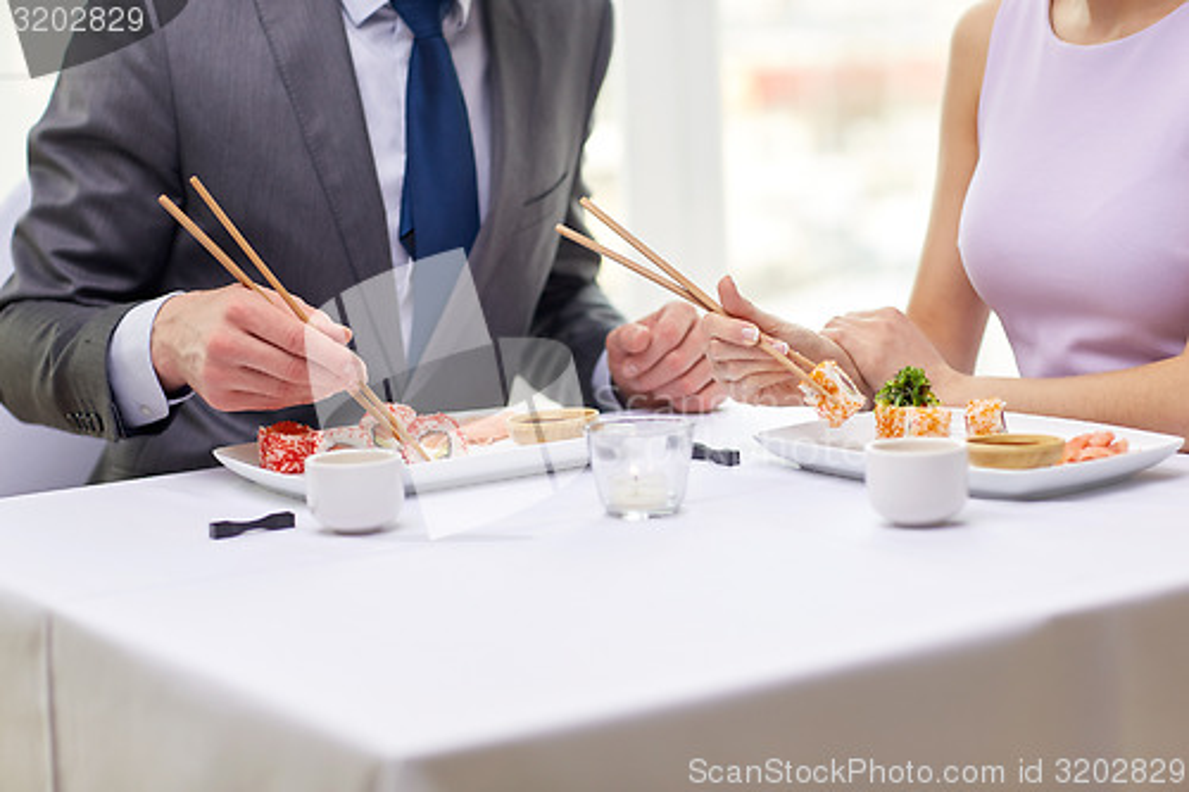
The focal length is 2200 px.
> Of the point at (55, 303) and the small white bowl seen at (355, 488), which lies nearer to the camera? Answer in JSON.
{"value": "small white bowl seen at (355, 488)"}
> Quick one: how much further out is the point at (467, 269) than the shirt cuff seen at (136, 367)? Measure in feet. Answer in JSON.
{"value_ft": 1.1}
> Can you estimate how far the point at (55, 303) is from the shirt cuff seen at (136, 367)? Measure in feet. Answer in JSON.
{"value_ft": 0.5}
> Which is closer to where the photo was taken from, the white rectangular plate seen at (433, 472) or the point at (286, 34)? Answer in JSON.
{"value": "white rectangular plate seen at (433, 472)"}
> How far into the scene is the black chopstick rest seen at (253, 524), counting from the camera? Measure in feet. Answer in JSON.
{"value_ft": 4.3}
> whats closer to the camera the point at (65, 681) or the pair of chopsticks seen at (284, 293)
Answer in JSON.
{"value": "point at (65, 681)"}
